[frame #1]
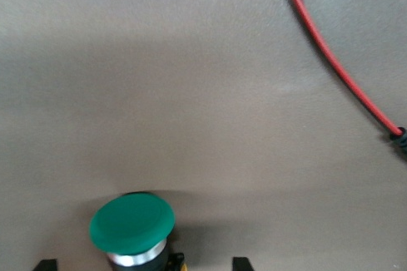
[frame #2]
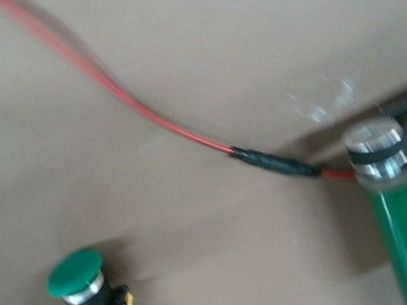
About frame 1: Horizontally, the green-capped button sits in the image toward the left.
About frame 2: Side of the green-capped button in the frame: left.
